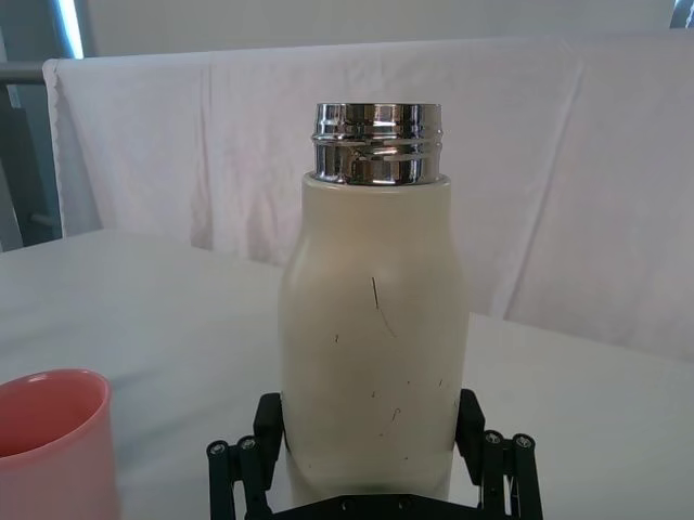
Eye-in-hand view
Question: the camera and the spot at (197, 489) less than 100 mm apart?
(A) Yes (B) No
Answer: B

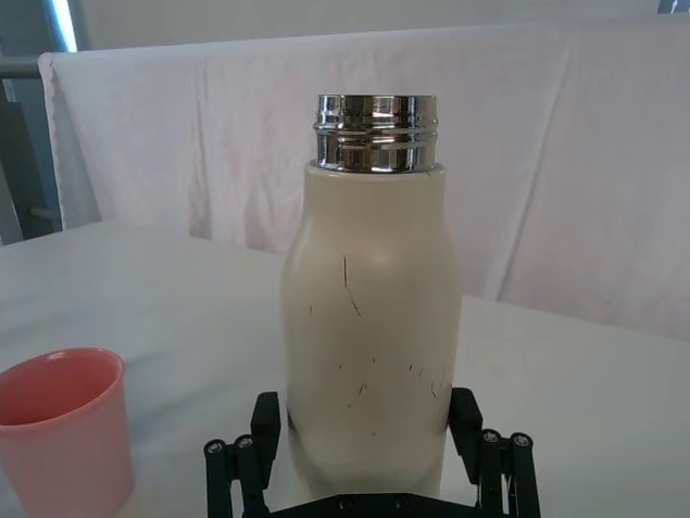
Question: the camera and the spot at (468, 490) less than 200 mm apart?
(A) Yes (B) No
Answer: B

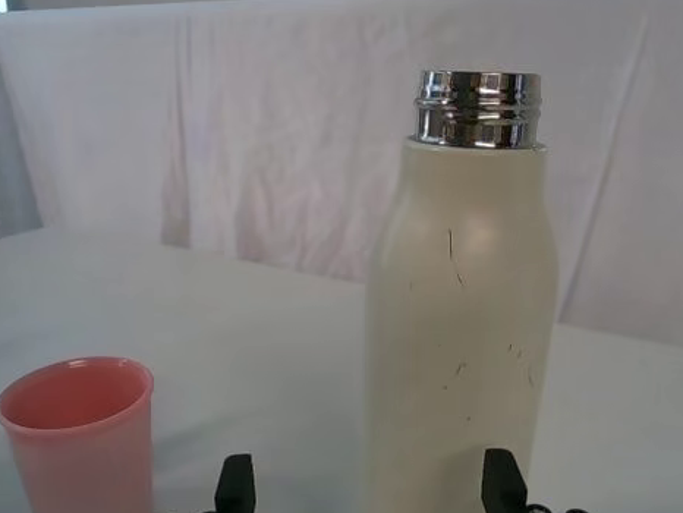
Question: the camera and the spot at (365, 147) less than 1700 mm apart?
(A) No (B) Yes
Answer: B

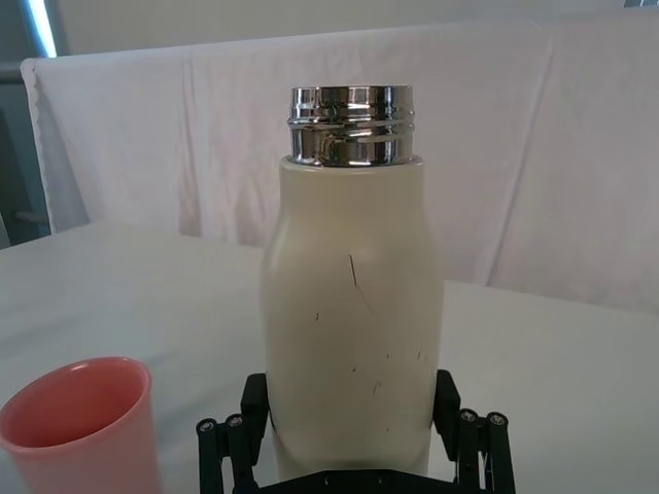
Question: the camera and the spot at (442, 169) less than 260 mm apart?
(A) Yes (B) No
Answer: B

